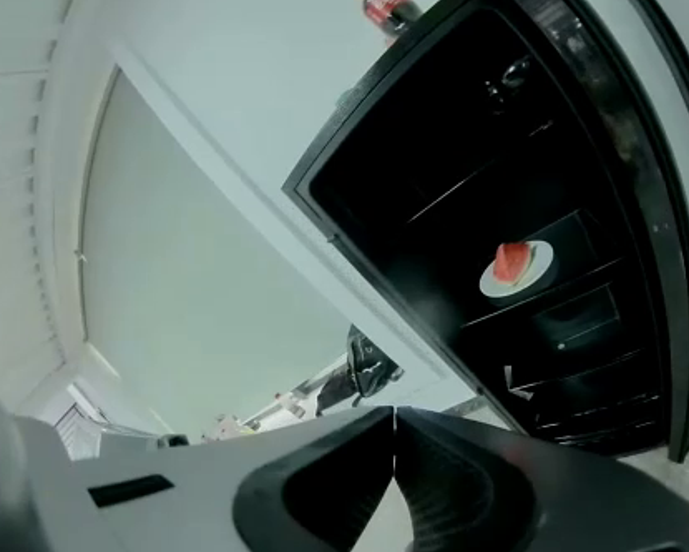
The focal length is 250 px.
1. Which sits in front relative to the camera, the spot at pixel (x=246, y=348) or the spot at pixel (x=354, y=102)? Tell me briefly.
The closer one is the spot at pixel (x=354, y=102).
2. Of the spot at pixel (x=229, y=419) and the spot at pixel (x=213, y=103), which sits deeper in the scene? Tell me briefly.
The spot at pixel (x=229, y=419) is the more distant one.
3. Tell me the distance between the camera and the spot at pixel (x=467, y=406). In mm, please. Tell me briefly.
It's about 955mm away.
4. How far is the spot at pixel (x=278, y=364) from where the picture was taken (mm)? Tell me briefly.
1362mm or so.
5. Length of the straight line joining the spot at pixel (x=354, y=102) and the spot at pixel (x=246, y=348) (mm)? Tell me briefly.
Around 1385mm.
